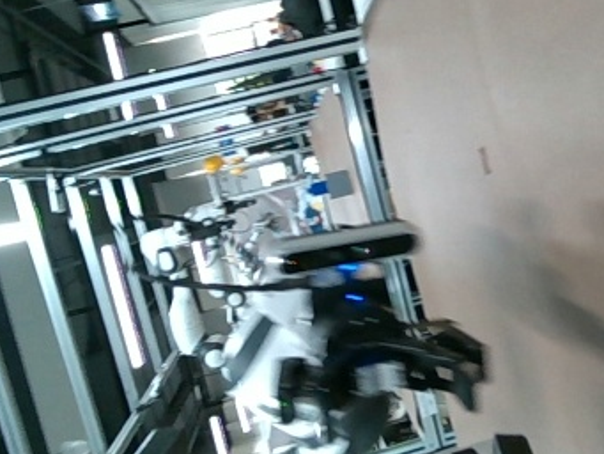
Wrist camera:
Looking at this photo, is the surface at (503, 398) farther from the camera than the surface at (603, 80)? Reply YES or NO.
=> YES
Is the surface at (479, 268) less than 69 inches away from where the picture was taken? Reply YES or NO.
=> YES
Along the viewing direction, how far away is the surface at (121, 96) in inches? Tell me briefly.
=> That's 53.9 inches.
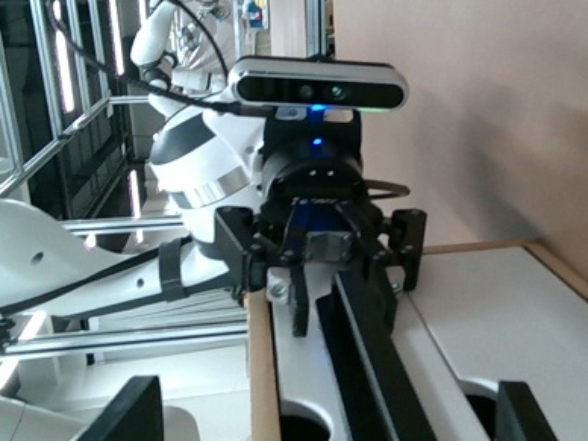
Looking at this photo, is the surface at (405, 435) farther from the camera than the surface at (231, 112)? Reply YES or NO.
=> NO
Is the surface at (341, 417) less than 6 inches away from where the picture was taken? Reply YES or NO.
=> NO
Along the viewing direction, how far away is the surface at (341, 79) in inches? Tell me briefly.
=> That's 15.2 inches.
